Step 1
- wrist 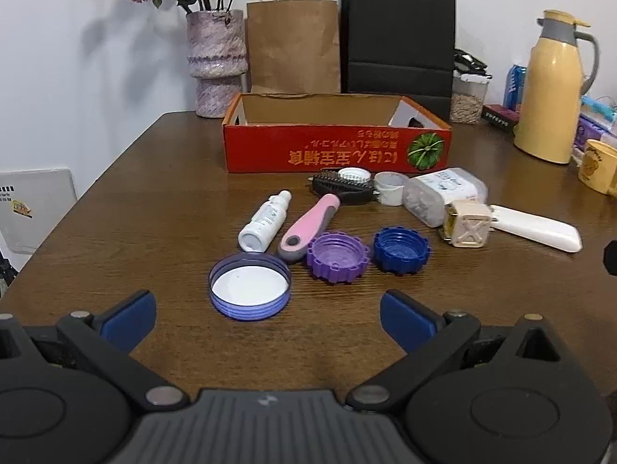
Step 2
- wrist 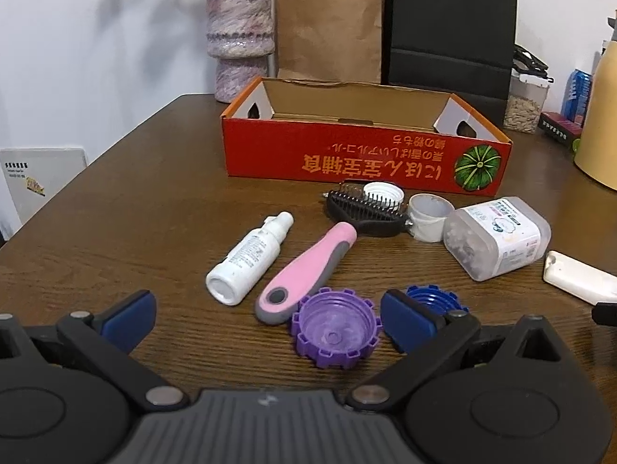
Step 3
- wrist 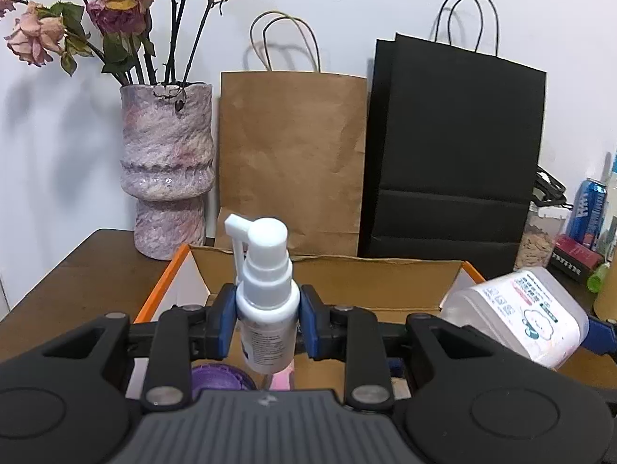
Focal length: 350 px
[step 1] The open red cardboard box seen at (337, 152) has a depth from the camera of 47.1 cm.
